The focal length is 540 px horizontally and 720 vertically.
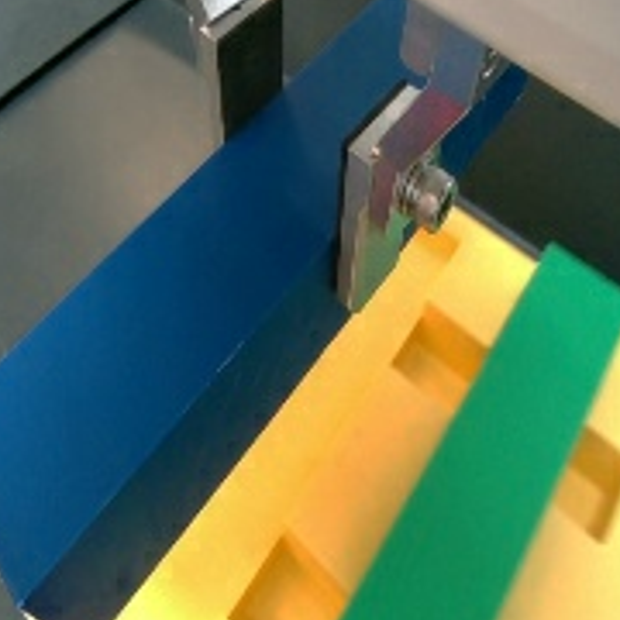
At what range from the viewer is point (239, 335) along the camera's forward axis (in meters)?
0.128

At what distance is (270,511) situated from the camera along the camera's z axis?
0.210 meters

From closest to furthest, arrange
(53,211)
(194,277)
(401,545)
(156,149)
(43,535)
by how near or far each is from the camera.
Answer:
1. (43,535)
2. (194,277)
3. (401,545)
4. (53,211)
5. (156,149)

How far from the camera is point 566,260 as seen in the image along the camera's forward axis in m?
0.225

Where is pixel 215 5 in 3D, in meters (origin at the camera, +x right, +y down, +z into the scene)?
(-0.025, -0.060, 0.141)

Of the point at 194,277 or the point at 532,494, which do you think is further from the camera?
the point at 532,494

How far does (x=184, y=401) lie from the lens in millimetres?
120

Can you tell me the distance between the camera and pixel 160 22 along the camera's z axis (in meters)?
0.434

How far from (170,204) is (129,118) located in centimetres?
26.4

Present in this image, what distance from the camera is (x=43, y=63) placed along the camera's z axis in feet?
1.308

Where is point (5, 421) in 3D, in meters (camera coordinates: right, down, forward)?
(-0.070, 0.019, 0.117)

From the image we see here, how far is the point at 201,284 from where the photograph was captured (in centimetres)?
13.5

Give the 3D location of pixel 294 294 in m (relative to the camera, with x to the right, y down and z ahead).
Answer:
(-0.004, -0.003, 0.137)

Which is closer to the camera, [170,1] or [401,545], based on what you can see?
[401,545]

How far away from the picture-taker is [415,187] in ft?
0.414

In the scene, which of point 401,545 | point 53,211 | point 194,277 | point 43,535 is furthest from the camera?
point 53,211

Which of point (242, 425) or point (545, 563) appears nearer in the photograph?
point (242, 425)

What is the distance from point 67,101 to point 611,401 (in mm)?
373

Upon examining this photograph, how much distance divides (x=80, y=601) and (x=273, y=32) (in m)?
0.121

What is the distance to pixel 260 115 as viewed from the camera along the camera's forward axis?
16.2 centimetres

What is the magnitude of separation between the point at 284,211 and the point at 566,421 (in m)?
0.118

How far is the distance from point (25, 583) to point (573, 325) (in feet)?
0.637

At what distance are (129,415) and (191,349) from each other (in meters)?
0.018
